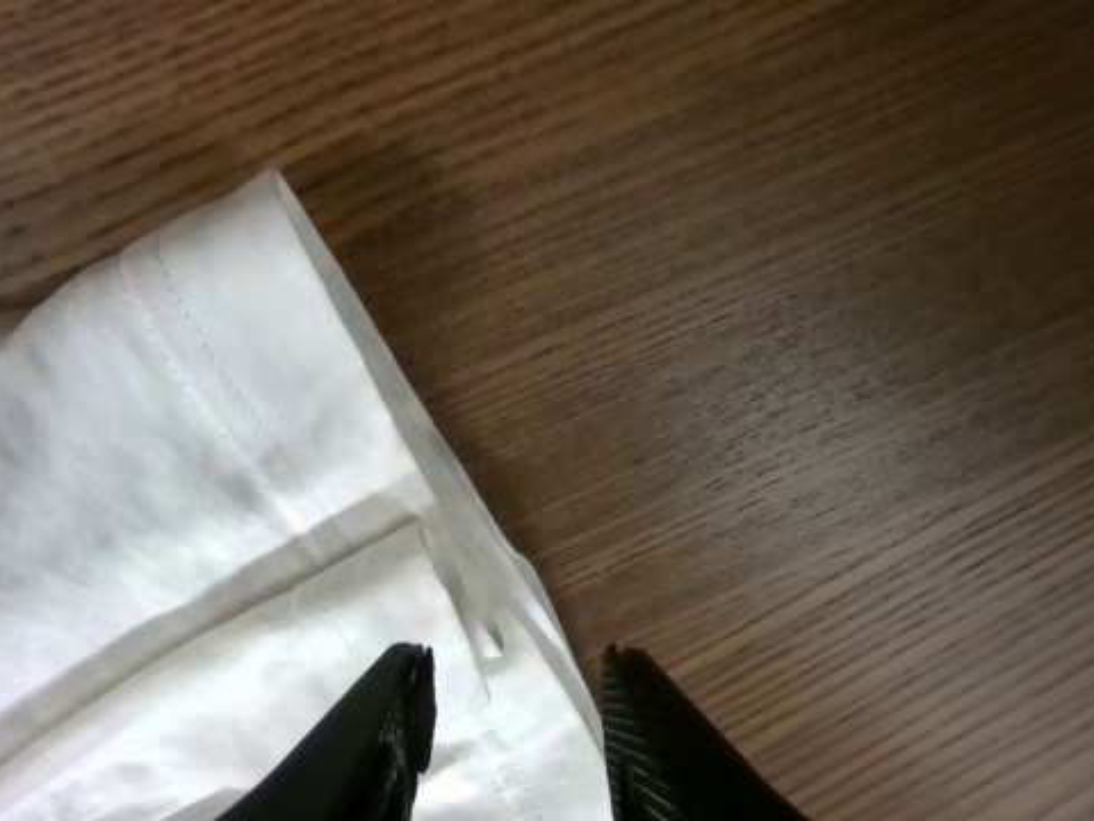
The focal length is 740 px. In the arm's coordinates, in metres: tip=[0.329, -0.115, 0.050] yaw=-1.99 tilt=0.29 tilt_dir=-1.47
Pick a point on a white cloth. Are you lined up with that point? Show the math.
White cloth: at (142, 514)
Going straight down, the gripper lands at: (443, 499)
Offset right in the image ≈ -0.056 m
Offset up in the image ≈ 0.002 m
Image right, in the arm's axes = (cos(yaw), sin(yaw)) = (cos(-1.99), sin(-1.99)) = (-0.407, -0.913)
Image up, in the arm's axes = (-sin(yaw), cos(yaw)) = (0.913, -0.407)
Move = offset right × image right + offset up × image up = -0.056 × (-0.407, -0.913) + 0.002 × (0.913, -0.407) = (0.025, 0.050) m
Goal = tip + move = (0.329, -0.115) + (0.025, 0.050) = (0.354, -0.065) m
Length of the move = √(0.025² + 0.050²) = 0.056 m
Lined up (within 0.02 m)? 0.056 ≥ 0.02, so no
